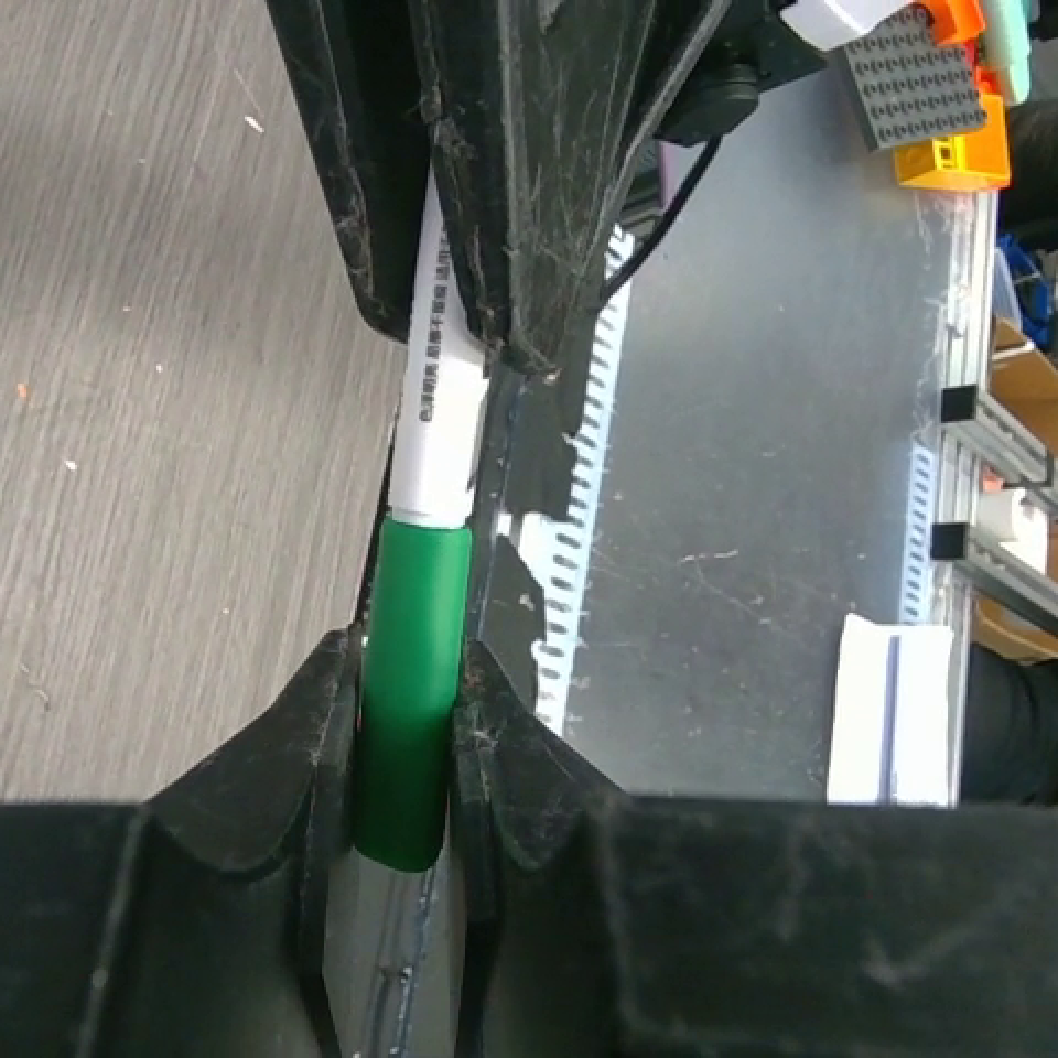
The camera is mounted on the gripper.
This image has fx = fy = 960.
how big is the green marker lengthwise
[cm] 7 cm
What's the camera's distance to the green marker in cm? 11 cm
